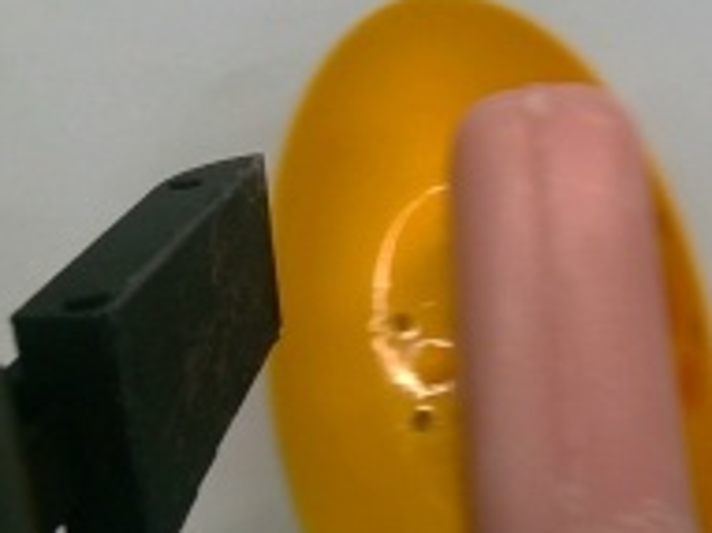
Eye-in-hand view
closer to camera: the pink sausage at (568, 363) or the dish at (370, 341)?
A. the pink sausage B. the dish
A
